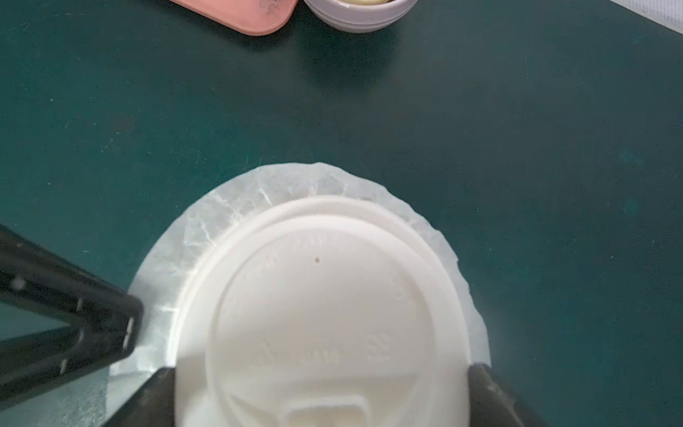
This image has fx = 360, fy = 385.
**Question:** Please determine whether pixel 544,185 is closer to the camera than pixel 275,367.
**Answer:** no

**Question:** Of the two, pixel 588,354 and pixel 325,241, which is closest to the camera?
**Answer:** pixel 325,241

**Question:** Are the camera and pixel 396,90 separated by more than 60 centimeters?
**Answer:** no

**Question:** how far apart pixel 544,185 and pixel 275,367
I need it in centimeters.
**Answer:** 31.1 centimeters

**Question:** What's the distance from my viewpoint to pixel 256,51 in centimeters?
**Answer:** 31.6 centimeters

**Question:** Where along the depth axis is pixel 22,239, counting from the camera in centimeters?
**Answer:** 7.4 centimeters

